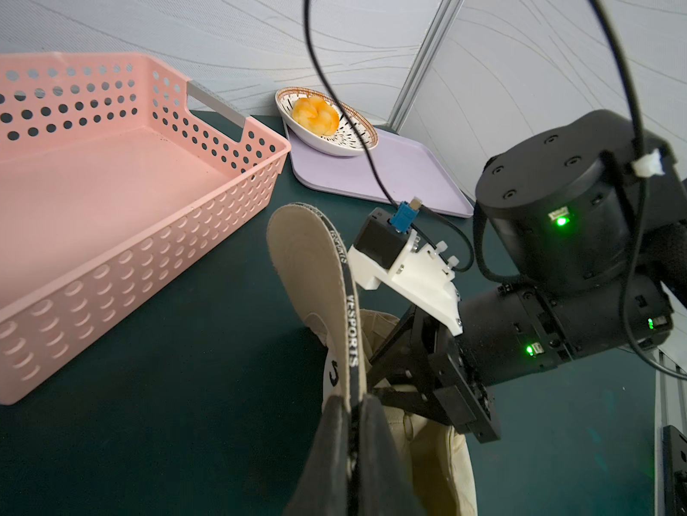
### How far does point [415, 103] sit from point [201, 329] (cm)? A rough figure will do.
74 centimeters

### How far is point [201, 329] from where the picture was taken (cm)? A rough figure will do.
24 centimeters

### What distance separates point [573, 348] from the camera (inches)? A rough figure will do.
6 inches

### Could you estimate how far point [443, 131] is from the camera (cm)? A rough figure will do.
71 centimeters

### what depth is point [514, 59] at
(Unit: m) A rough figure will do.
0.57 meters

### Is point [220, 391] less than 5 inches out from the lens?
Nope

